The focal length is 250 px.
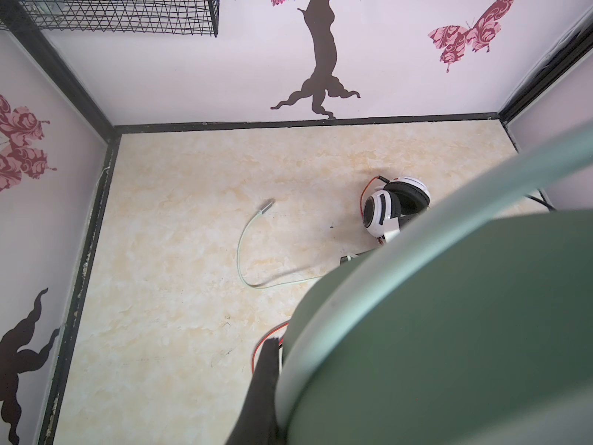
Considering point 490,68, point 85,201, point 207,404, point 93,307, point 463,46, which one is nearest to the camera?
point 207,404

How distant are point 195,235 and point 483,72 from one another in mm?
861

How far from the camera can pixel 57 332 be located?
1.631ft

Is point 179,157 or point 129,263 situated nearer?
point 129,263

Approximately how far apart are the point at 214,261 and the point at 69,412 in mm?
335

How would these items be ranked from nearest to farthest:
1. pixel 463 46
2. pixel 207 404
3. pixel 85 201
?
1. pixel 207 404
2. pixel 85 201
3. pixel 463 46

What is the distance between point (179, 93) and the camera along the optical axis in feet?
1.986

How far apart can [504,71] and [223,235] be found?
0.862 metres

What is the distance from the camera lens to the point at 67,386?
435mm

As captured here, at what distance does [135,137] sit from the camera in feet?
2.086

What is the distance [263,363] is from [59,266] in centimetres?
65.5

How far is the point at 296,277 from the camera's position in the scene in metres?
0.547

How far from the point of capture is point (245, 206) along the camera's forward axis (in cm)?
59.6

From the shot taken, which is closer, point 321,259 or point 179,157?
point 321,259

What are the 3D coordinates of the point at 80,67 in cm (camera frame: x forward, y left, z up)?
(51.1, 48.1, 32.2)

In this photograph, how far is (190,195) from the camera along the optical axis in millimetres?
592

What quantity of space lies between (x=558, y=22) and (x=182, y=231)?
992 millimetres

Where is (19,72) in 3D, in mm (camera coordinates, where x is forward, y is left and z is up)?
(423, 519, 262)

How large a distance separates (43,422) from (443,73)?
115.2 centimetres

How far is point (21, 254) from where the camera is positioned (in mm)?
427

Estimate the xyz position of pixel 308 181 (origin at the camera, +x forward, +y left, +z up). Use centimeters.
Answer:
(63.8, -3.0, 9.9)

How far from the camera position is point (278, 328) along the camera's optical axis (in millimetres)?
503

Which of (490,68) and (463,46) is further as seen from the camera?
(490,68)
